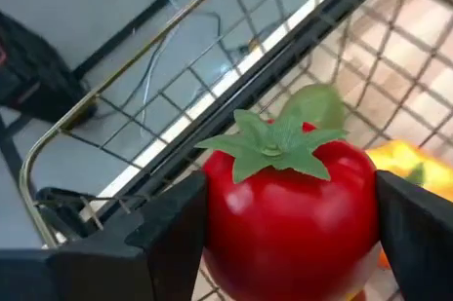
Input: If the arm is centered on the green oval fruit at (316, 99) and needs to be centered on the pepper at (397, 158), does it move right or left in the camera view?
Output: right
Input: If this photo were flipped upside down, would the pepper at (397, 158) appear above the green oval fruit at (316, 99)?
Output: yes
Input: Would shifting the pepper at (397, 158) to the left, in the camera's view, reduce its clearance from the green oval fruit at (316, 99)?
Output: yes
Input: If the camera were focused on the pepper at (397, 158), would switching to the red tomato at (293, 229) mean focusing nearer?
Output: yes
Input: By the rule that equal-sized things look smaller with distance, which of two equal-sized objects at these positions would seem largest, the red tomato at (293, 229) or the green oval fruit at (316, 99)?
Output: the red tomato
